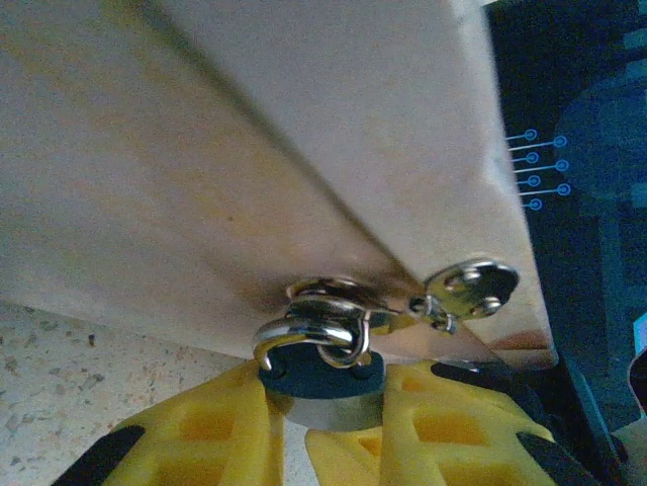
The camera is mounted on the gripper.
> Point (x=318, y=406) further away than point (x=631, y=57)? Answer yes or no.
No.
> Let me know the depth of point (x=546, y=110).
Approximately 604 mm.
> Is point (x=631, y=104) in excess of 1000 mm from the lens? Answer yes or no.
No.
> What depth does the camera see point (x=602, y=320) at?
About 555 mm from the camera.
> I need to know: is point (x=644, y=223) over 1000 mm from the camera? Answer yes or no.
No.
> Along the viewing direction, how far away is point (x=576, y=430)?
Depth: 128 mm.
